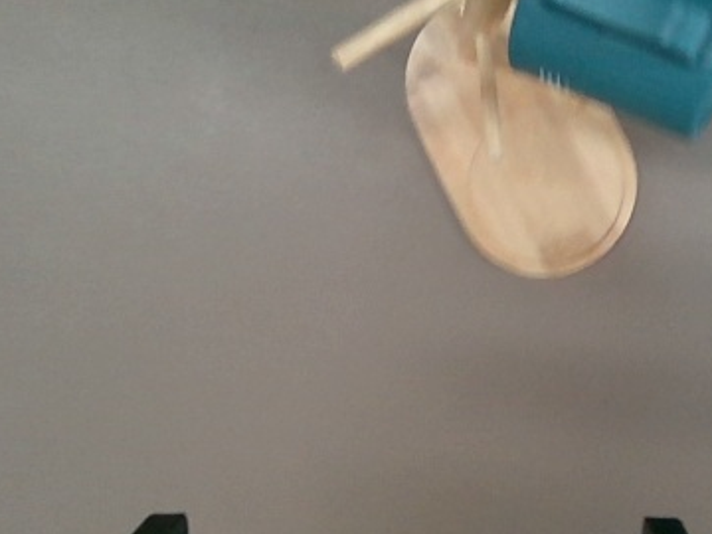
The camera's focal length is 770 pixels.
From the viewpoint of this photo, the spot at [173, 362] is 24 inches away.
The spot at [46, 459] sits 25 inches from the camera.
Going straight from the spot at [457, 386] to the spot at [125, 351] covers 10 inches.
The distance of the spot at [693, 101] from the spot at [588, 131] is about 8 inches.
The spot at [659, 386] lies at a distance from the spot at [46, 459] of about 19 inches.
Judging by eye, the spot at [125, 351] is 24 inches from the camera.
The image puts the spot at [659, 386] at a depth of 23 inches.
